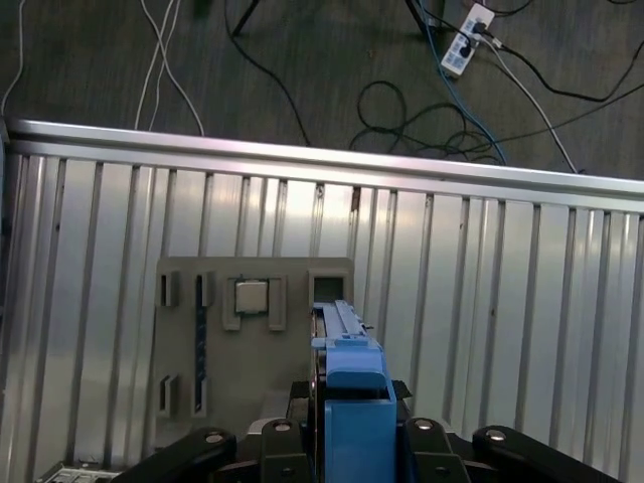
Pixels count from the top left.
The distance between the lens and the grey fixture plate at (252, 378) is 41.8 centimeters.
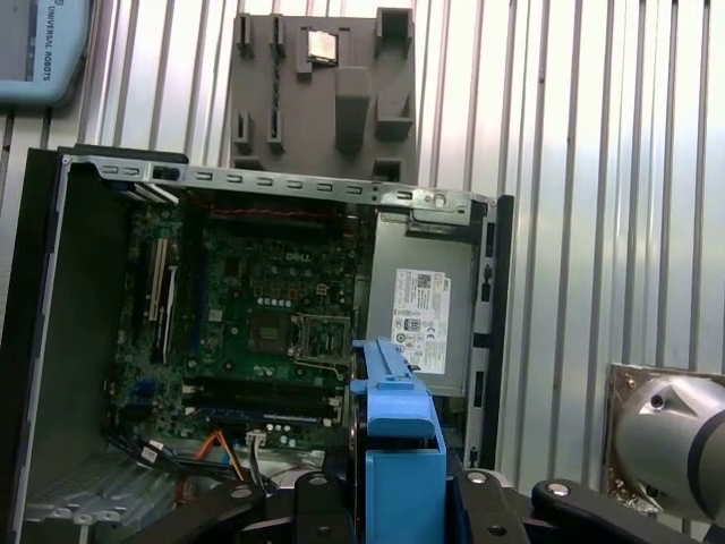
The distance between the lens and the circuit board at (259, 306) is 47.7 centimeters.
